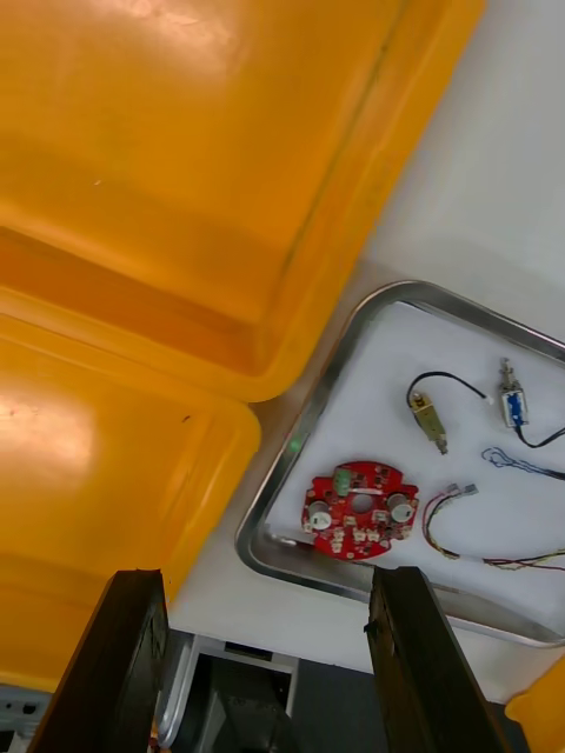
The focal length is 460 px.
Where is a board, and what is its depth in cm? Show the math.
Location: (359, 526)
Edge pixels: (303, 510), (416, 510)
Span in pixels = 416 - 303 = 113 px
Actual span ≈ 8.6 cm
Distance = focal length · actual span / span in pixels = 460 · 8.6 / 113 = 35.0 cm
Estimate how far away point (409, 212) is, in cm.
28.3
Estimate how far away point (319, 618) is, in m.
0.442
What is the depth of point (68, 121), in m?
0.251
